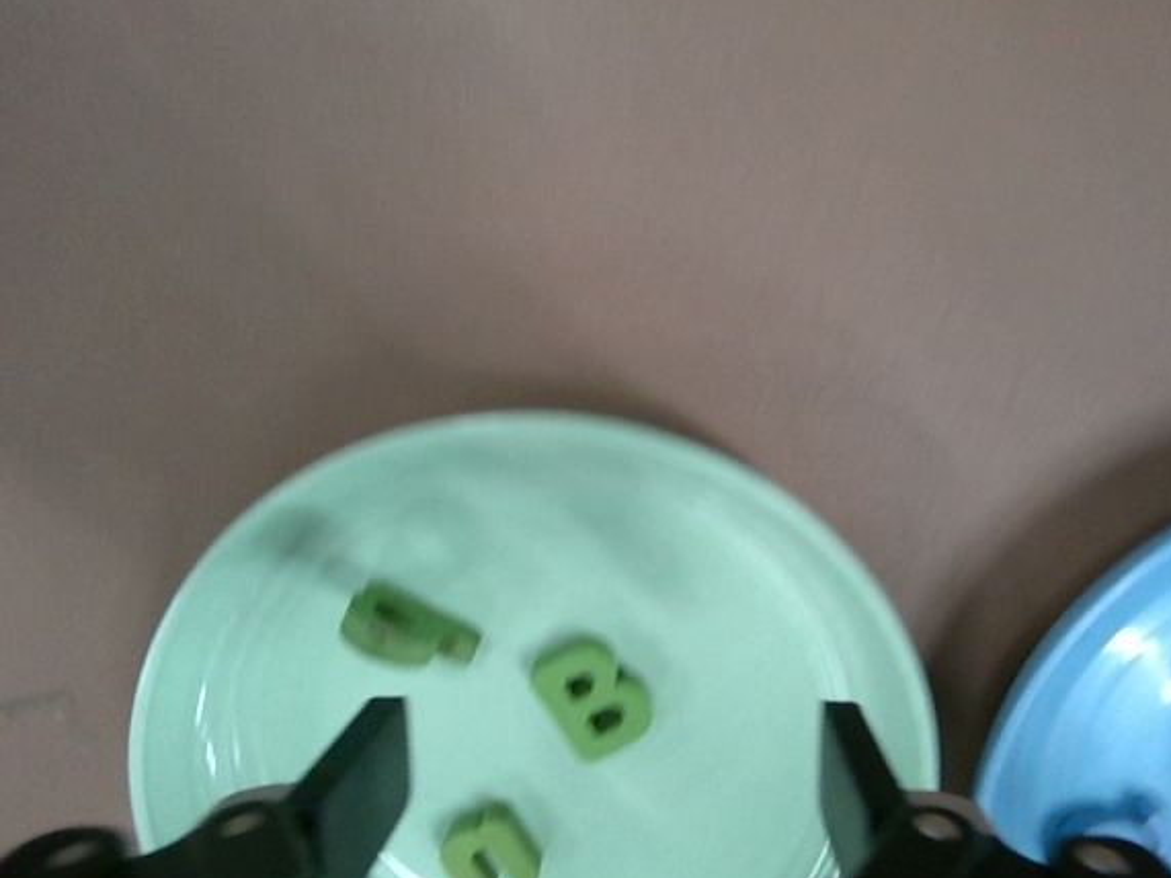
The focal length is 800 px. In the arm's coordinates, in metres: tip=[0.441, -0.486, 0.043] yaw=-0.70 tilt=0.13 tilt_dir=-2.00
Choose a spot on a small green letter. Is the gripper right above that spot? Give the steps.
Small green letter: pixel (599, 704)
Spot straight below the gripper: (616, 670)
Gap right in the picture ≈ -0.004 m
Gap up in the picture ≈ -0.007 m
Picture right, in the arm's axes = (cos(yaw), sin(yaw)) = (cos(-0.70), sin(-0.70)) = (0.765, -0.644)
Picture up, in the arm's axes = (-sin(yaw), cos(yaw)) = (0.644, 0.765)
Move = gap right × picture right + gap up × picture up = -0.004 × (0.765, -0.644) + (-0.007) × (0.644, 0.765) = (-0.008, -0.003) m
Target = tip + move = (0.441, -0.486) + (-0.008, -0.003) = (0.433, -0.489) m
Distance to move = √((-0.008)² + (-0.003)²) = 0.009 m
Lined up (within 0.02 m)? 0.009 < 0.02, so yes
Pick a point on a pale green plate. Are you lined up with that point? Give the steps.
Pale green plate: pixel (554, 528)
Spot straight below the gripper: (616, 670)
Gap right in the picture ≈ -0.014 m
Gap up in the picture ≈ 0.037 m
Picture right, in the arm's axes = (cos(yaw), sin(yaw)) = (cos(-0.70), sin(-0.70)) = (0.765, -0.644)
Picture up, in the arm's axes = (-sin(yaw), cos(yaw)) = (0.644, 0.765)
Move = gap right × picture right + gap up × picture up = -0.014 × (0.765, -0.644) + 0.037 × (0.644, 0.765) = (0.013, 0.037) m
Target = tip + move = (0.441, -0.486) + (0.013, 0.037) = (0.454, -0.449) m
Distance to move = √(0.013² + 0.037²) = 0.039 m
Lined up (within 0.02 m)? 0.039 ≥ 0.02, so no
